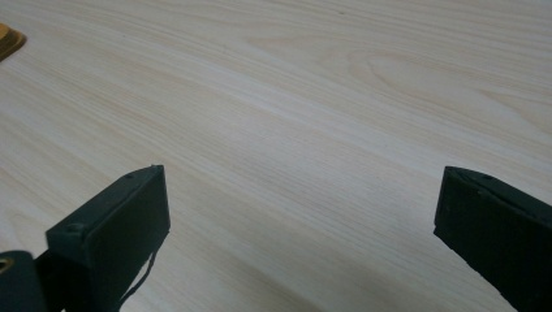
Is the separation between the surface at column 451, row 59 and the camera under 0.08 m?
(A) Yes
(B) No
B

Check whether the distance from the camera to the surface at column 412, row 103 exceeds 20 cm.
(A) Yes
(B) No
B

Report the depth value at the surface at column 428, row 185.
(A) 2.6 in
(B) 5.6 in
B

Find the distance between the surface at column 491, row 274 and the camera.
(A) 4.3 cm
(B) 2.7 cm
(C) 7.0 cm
C

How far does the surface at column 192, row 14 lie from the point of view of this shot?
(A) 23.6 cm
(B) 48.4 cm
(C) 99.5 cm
A

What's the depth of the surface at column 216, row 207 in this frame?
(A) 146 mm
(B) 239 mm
A

